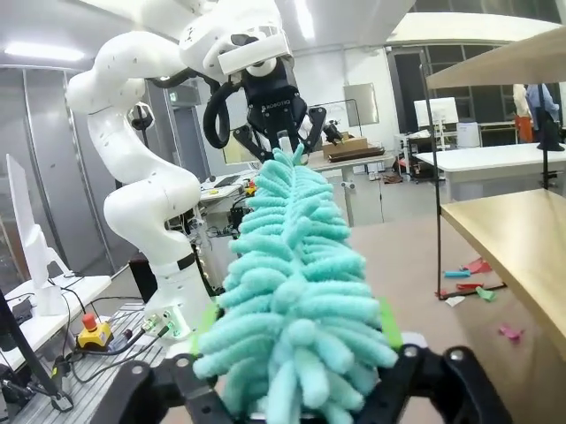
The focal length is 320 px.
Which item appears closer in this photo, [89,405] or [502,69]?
[502,69]

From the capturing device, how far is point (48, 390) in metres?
0.403

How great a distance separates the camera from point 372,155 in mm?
2018

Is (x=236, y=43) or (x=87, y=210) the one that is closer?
(x=236, y=43)

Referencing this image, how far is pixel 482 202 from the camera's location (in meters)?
0.396

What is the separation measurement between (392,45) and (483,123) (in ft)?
7.861

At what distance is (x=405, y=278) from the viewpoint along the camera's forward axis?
55.6 centimetres

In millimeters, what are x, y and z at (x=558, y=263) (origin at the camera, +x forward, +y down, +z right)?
(207, 39, 246)

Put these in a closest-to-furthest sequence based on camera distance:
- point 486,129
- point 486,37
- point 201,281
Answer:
1. point 201,281
2. point 486,37
3. point 486,129

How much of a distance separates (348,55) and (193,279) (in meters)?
5.631

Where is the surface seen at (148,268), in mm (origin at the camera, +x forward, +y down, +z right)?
(2169, 353, -995)

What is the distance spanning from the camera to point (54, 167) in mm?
2866

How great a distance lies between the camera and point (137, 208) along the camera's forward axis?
62.0 centimetres

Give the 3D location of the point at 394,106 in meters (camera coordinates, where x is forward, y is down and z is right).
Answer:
(5.492, -2.137, 2.082)

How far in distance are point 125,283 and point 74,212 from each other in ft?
3.399

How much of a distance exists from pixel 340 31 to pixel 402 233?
451.8 cm

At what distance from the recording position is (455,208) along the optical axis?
1.297 feet

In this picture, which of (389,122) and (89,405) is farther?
(389,122)

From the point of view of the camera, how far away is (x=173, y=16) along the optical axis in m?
2.621

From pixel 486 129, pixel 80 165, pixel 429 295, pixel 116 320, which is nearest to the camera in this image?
pixel 429 295

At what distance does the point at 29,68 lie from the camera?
7.685 feet

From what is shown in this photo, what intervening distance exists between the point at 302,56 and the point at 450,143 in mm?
2953

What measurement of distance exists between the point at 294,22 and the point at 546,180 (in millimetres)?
4064
